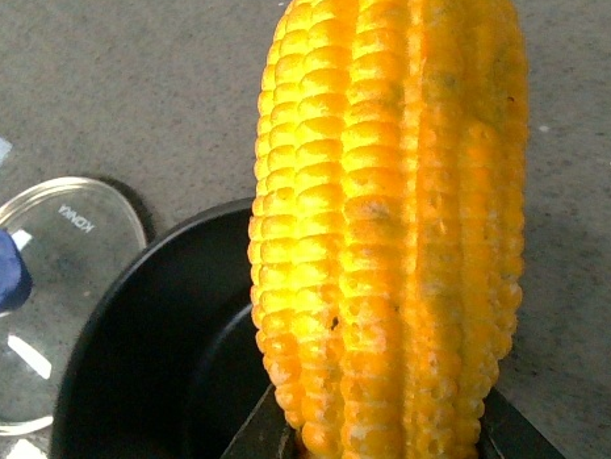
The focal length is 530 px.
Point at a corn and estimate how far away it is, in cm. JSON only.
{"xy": [388, 222], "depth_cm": 7.5}
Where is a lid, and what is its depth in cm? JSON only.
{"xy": [46, 238], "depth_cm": 35.6}
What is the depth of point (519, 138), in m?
0.085
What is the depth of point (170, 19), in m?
0.406
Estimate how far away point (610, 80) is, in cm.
27.1
